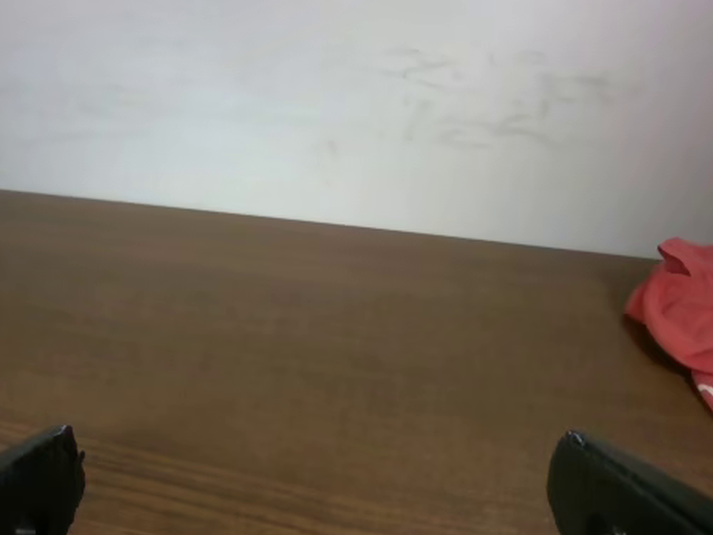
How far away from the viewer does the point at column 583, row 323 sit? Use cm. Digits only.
48.6
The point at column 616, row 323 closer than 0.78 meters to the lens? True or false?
True.
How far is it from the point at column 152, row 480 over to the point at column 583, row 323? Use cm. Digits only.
39.5
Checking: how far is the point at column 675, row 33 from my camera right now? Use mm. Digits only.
523
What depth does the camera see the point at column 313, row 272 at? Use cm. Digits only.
52.3
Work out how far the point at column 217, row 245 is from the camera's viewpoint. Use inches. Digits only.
22.1
